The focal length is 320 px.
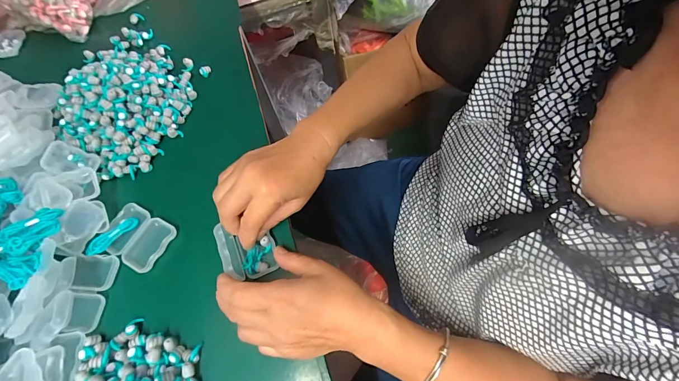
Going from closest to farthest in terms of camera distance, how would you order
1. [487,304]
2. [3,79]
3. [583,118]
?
[583,118] → [487,304] → [3,79]

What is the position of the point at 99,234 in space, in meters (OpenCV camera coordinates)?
(-0.263, 0.049, 0.351)

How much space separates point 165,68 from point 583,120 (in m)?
0.503

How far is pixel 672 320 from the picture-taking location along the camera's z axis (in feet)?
0.549

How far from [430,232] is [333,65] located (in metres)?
0.623

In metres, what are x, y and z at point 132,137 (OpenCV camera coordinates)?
(-0.255, -0.065, 0.396)

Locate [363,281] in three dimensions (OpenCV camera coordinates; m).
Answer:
(0.043, 0.161, 0.566)

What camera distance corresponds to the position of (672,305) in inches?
6.57

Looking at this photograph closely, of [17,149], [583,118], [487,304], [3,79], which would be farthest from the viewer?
[3,79]

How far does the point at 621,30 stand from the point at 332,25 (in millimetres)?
678

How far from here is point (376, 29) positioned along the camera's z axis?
852 millimetres

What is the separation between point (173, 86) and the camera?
0.441 metres

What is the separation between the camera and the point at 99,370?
285 millimetres

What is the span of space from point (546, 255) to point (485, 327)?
0.334 ft

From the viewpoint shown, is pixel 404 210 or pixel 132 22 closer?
pixel 404 210

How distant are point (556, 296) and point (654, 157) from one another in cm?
11.4

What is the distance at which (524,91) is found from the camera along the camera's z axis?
23.5cm

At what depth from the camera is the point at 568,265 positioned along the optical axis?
0.215 metres

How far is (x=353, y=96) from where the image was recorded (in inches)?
13.69

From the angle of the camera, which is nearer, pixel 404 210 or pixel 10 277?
pixel 10 277

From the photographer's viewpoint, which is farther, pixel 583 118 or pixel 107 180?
pixel 107 180

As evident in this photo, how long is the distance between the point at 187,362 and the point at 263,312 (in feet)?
0.318

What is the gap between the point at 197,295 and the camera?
0.352 metres
